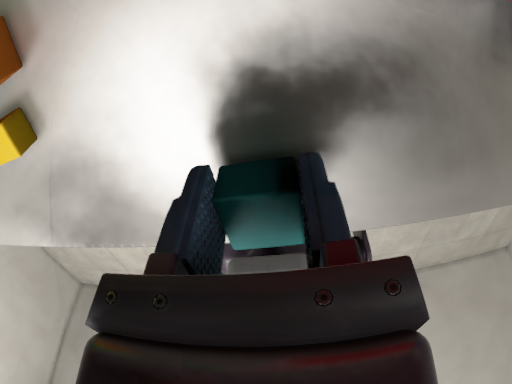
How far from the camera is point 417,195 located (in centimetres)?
15.3

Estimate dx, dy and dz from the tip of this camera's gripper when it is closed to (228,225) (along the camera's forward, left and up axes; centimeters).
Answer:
(-0.4, 1.5, -1.8)

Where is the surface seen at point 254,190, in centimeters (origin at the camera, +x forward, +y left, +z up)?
(11.6, 0.1, 0.1)

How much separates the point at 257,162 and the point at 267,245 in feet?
0.144

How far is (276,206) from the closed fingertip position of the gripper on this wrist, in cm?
1.8

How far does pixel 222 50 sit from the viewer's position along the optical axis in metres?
0.100

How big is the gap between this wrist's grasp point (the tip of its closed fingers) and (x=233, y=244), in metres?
0.033

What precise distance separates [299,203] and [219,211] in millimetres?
37

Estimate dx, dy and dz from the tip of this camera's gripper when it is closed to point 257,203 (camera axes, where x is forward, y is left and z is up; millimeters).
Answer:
(-15, 1, -7)

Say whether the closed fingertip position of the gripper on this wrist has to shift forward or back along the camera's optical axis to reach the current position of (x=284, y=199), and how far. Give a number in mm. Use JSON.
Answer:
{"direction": "back", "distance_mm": 17}

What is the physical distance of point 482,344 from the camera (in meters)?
1.102

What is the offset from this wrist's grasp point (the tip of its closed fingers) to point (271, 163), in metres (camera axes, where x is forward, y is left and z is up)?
(-0.004, -0.006, 0.012)

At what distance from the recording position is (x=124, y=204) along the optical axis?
16.7cm

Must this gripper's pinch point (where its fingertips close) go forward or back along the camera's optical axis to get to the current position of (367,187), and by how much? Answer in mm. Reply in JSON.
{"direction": "forward", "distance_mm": 19}

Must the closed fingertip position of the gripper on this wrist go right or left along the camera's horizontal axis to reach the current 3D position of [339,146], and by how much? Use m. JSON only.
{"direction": "right", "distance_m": 0.042}

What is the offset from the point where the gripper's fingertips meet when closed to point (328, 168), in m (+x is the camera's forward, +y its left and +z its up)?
(0.010, -0.039, 0.011)

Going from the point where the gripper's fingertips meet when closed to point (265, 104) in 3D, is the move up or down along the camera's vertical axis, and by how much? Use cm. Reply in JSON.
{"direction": "up", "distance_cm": 3.9}

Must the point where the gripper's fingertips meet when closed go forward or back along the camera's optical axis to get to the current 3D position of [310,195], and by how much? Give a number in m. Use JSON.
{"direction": "back", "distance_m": 0.037}

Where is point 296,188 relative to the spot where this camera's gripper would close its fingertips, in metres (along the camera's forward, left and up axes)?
(-0.019, -0.016, 0.000)

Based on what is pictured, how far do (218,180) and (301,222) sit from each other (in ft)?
0.147
